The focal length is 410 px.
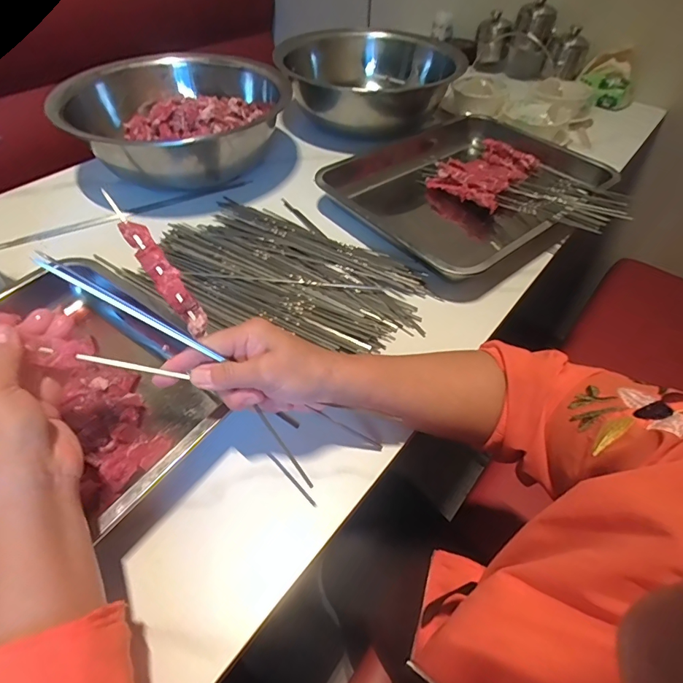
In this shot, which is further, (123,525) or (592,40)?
(592,40)

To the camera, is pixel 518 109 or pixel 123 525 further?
pixel 518 109

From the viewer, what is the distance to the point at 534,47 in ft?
3.360

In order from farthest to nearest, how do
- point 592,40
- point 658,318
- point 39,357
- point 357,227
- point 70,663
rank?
point 658,318 → point 592,40 → point 357,227 → point 39,357 → point 70,663

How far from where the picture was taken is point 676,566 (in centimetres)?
16.8

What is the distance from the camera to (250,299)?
473 mm

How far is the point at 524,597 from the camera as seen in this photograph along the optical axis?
237 mm

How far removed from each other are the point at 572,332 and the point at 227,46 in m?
1.561

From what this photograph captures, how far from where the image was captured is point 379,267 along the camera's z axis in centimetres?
52.6

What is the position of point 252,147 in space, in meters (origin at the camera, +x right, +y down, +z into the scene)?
(-0.135, -0.293, 0.624)

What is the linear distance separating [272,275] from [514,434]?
12.67 inches

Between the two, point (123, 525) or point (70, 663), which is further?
point (123, 525)

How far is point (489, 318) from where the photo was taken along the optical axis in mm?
498

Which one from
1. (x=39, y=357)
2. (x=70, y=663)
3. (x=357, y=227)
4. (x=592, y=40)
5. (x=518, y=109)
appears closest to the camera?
(x=70, y=663)

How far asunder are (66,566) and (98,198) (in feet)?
1.869

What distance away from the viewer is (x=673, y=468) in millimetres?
202

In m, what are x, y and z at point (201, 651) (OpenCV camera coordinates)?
(-0.095, 0.211, 0.281)

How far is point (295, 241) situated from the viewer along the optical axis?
55.3 centimetres

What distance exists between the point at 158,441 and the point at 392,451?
20.7cm

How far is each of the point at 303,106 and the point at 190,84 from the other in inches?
7.96

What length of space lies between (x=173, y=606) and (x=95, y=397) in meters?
0.197

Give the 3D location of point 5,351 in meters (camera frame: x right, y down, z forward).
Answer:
(-0.220, 0.006, 0.271)

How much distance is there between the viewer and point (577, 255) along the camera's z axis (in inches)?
48.54
